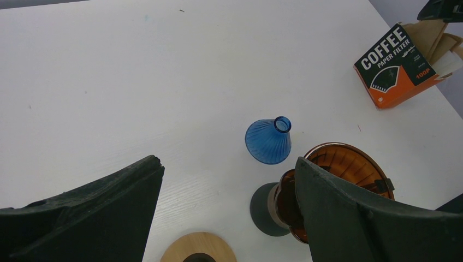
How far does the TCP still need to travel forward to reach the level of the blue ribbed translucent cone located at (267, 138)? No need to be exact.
0.18m.

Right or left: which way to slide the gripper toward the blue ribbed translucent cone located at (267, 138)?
Right.

